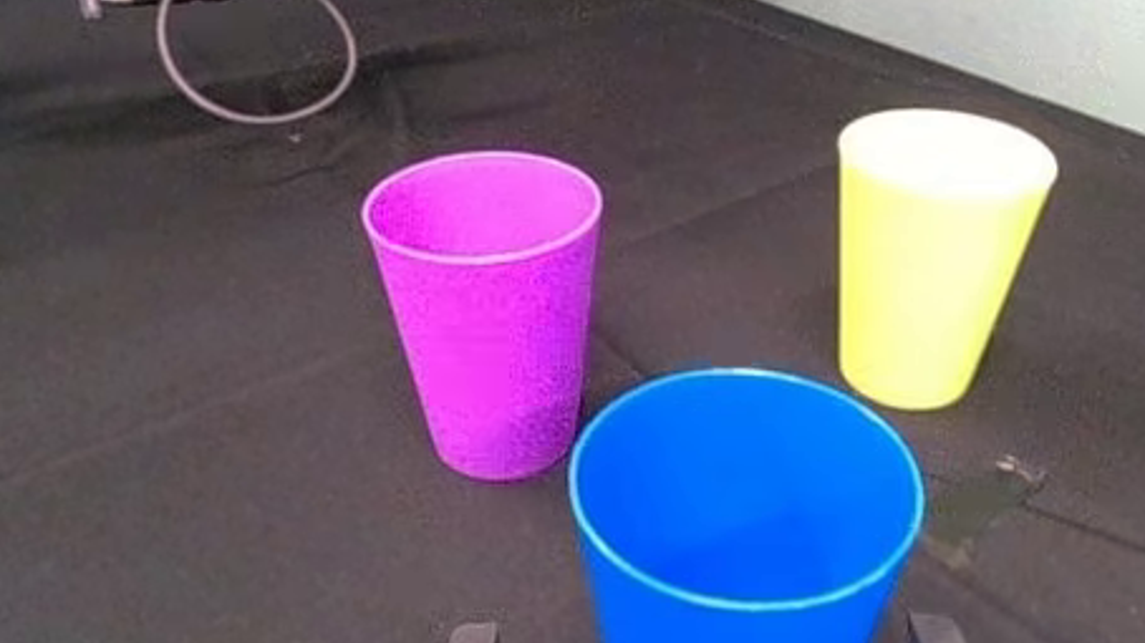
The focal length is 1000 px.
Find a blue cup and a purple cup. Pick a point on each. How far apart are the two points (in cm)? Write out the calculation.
Blue cup: pixel (745, 550), depth ≈ 23.0 cm
Purple cup: pixel (488, 313), depth ≈ 25.2 cm
Gap across the image ≈ 8.4 cm
Depth gap = 25.2 - 23.0 = 2.2 cm
Total distance = sqrt(gap across the image^2 + depth gap^2) = sqrt(8.4^2 + 2.2^2) = 8.7 cm
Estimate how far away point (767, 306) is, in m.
0.376
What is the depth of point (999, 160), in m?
0.300
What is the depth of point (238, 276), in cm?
39.1
